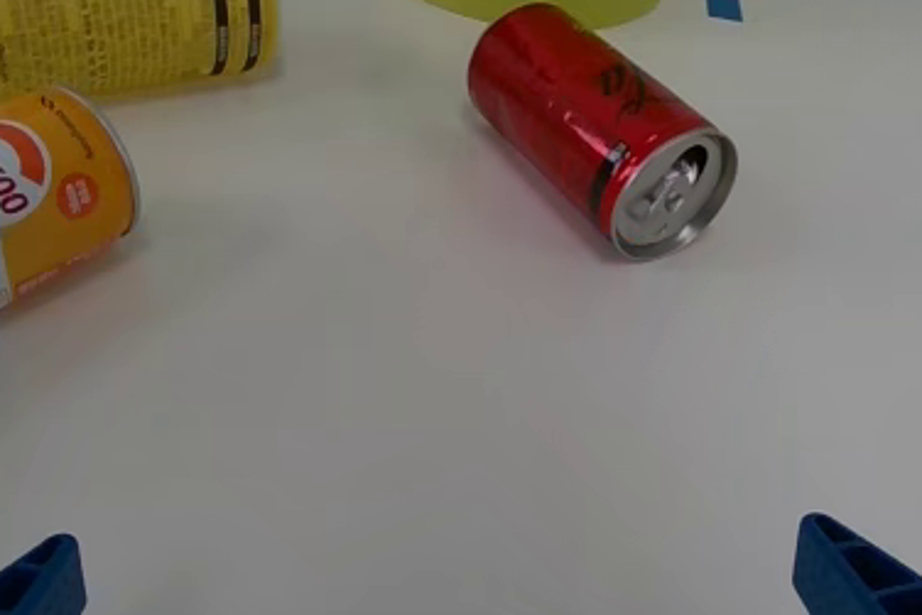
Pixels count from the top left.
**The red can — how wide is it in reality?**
5.0 centimetres.

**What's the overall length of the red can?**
11.0 centimetres.

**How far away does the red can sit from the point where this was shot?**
32.4 centimetres.

